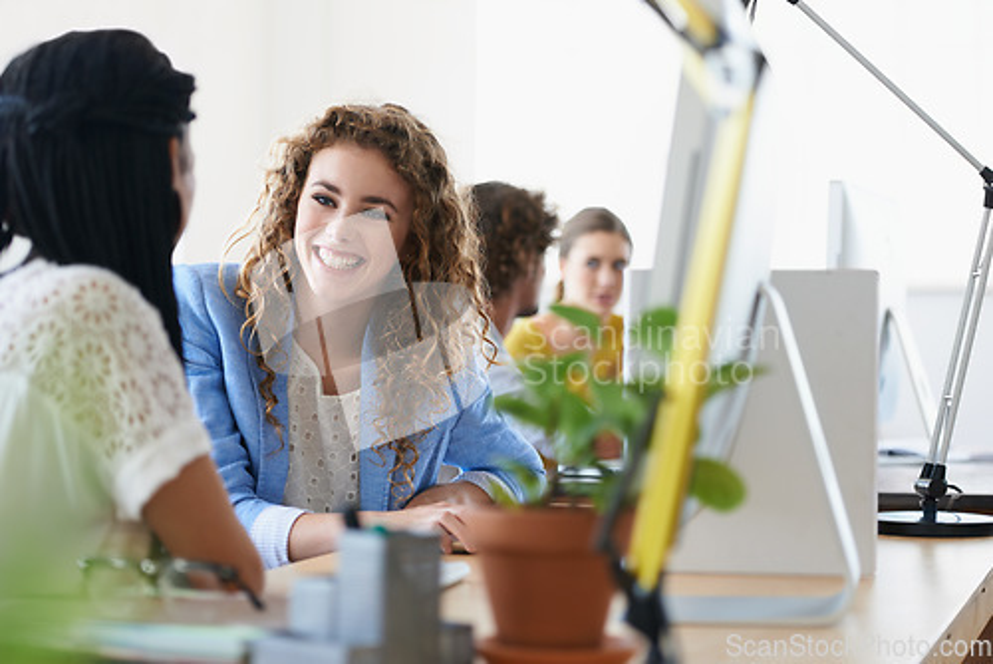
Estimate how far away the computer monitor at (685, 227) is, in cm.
207.8
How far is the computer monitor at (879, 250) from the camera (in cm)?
355.2
